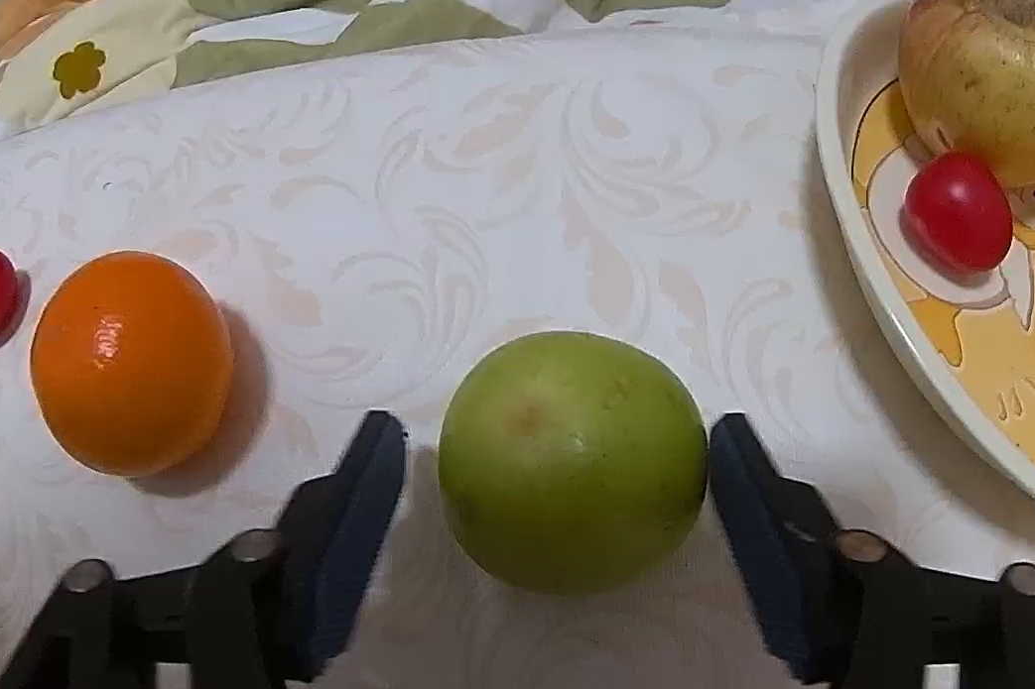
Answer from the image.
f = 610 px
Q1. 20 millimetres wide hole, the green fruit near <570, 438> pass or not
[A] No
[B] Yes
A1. [A] No

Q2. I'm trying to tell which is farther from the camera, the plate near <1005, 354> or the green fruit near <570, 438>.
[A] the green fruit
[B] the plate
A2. [B] the plate

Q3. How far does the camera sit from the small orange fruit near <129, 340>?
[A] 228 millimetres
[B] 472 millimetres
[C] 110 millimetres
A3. [C] 110 millimetres

